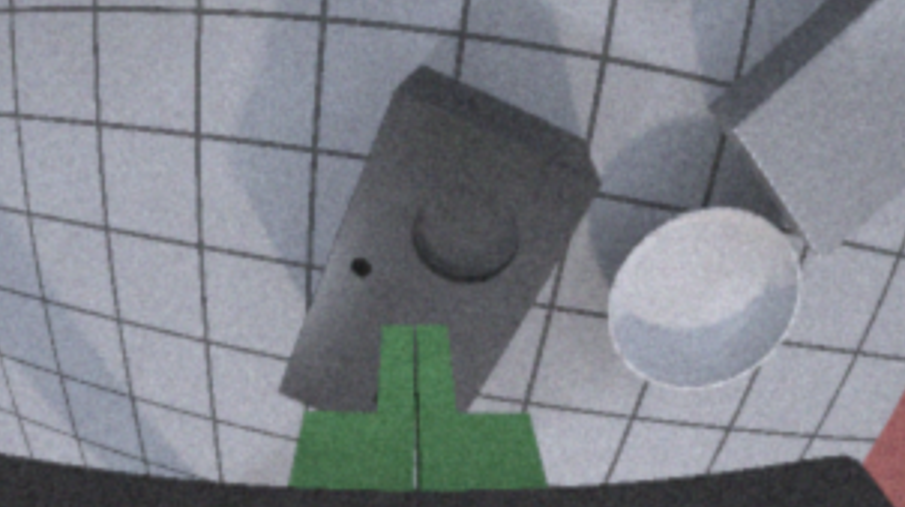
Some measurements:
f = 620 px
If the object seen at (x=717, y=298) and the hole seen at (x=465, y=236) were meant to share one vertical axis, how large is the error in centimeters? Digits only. 10.0
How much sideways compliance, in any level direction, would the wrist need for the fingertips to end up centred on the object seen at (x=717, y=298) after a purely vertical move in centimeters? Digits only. 10.6
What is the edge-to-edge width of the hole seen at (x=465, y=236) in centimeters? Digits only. 3.3
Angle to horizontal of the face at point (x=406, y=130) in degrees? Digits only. 0
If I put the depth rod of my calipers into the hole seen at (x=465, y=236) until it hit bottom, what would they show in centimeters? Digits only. 0.5
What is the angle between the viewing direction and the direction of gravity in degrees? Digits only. 26
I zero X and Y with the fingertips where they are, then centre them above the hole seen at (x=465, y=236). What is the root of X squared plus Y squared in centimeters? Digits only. 0.7
